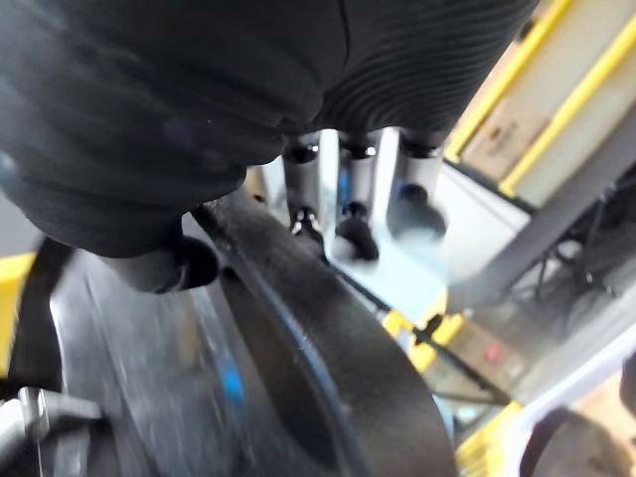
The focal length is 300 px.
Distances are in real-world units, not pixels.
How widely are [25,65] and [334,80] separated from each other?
0.168 ft

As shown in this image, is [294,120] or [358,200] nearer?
[294,120]

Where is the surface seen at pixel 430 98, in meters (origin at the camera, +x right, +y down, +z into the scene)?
(0.030, -0.037, 0.074)

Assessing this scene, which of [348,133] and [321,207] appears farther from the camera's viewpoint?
[321,207]

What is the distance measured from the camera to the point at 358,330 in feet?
0.232

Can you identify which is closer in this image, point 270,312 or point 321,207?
point 270,312

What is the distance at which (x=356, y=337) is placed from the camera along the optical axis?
0.069m

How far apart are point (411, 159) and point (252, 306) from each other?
0.075m

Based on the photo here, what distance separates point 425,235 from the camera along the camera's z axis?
113 mm

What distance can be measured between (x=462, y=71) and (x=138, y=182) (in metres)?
0.071

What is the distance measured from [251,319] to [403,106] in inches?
3.09

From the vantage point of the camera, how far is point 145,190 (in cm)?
5.7

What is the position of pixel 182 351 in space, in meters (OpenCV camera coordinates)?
(-0.056, 0.044, 0.132)

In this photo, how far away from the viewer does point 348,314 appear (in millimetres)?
73

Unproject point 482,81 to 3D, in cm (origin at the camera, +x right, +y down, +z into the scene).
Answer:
(4.5, -4.4, 7.9)

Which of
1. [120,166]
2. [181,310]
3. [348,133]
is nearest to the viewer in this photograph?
[120,166]

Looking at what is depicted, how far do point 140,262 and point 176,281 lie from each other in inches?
0.67

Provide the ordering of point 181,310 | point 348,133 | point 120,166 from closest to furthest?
point 120,166, point 348,133, point 181,310

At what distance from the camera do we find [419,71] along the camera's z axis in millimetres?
64

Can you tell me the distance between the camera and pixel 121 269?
86 millimetres

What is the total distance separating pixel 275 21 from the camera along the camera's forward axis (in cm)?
4.4

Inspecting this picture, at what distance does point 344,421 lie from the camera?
0.185ft

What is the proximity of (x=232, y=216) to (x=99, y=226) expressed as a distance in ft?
0.111
